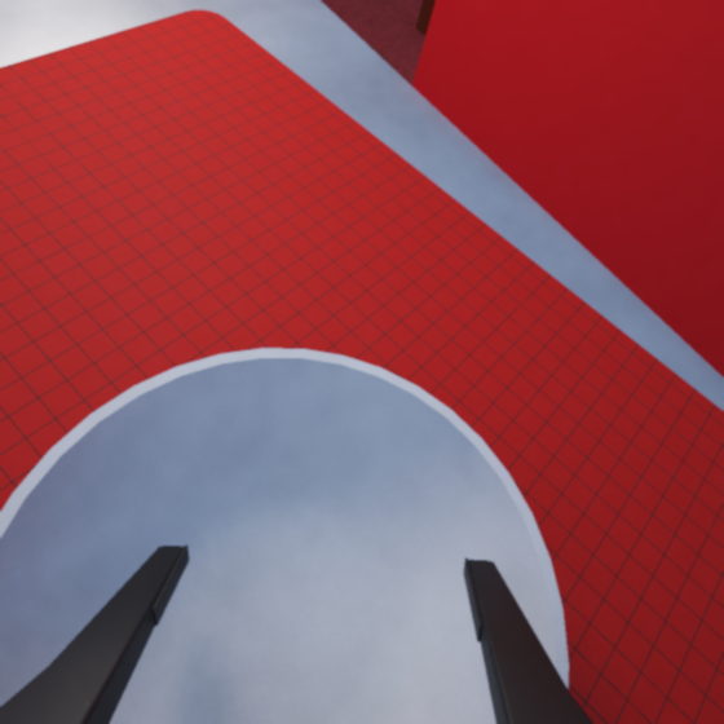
Q1. how far away is the bowl near [282, 544] from the camera in this shot
A1. Approx. 14.6 centimeters.

Q2. dist the bowl near [282, 544] to the point at [316, 57]?
A2. Approx. 25.2 centimeters.

Q3. Which of these two is further from the camera: the point at [338, 626], the point at [511, 352]?
A3. The point at [511, 352].

Q4. Please determine how far apart the point at [605, 556] and the point at [511, 352] are.
A4. Approx. 7.9 centimeters.

Q5. what is distance of the point at [605, 556] to the camera
A5. Approx. 16.7 centimeters.

Q6. camera to the point at [316, 57] distance pls
A6. Approx. 27.2 centimeters.

